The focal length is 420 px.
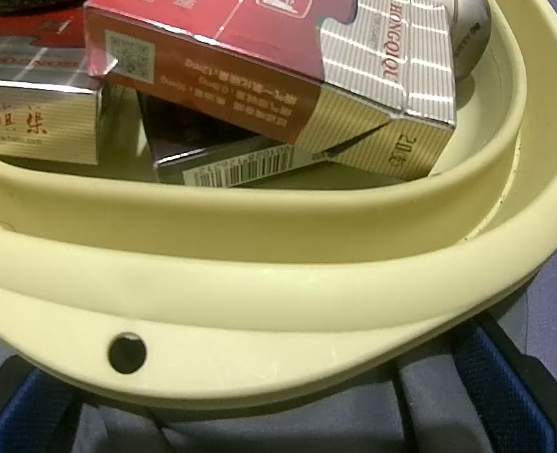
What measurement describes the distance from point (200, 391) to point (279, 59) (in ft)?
0.214

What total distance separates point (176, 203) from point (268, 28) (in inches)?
1.72

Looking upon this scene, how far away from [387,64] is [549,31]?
7.9 cm

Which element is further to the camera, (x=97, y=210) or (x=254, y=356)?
(x=97, y=210)

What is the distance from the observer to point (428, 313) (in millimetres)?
70

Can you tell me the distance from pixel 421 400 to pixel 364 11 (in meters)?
0.102

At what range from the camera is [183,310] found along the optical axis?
0.069m

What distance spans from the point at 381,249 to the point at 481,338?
0.109 feet

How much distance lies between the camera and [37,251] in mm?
68

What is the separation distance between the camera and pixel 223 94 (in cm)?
9.0

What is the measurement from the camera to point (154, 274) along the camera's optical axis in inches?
2.63

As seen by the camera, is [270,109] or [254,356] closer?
[254,356]

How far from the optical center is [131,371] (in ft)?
0.210

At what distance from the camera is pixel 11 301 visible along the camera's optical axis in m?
0.066

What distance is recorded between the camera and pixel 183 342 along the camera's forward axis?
0.068 m

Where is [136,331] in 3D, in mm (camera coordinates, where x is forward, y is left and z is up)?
(68, 24, -18)

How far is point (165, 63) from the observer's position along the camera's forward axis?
8.6 centimetres

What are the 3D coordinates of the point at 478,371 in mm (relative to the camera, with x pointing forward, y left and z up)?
(89, -48, -36)

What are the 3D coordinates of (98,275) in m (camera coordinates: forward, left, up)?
(0.069, 0.032, -0.009)

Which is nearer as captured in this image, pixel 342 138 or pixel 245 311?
pixel 245 311

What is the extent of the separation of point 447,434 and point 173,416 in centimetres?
7.1
